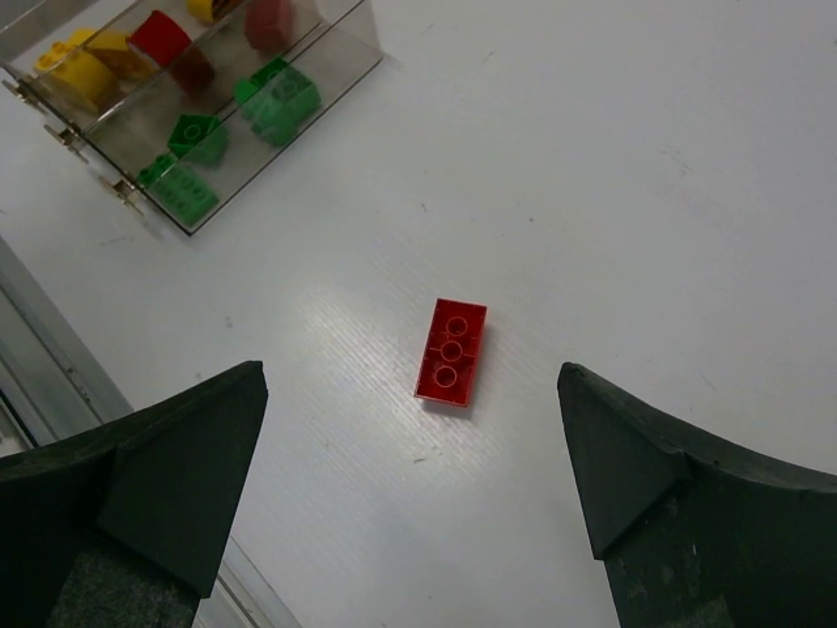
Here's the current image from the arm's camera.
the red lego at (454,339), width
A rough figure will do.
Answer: 3 cm
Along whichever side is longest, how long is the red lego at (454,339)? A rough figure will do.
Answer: 6 cm
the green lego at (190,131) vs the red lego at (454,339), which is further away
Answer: The green lego
